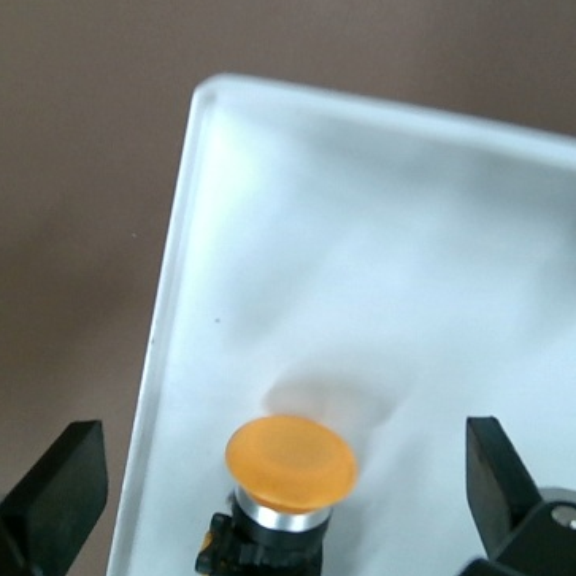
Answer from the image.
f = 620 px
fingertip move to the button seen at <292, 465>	Right: 0.1 in, then down: 0.6 in, then forward: 0.3 in
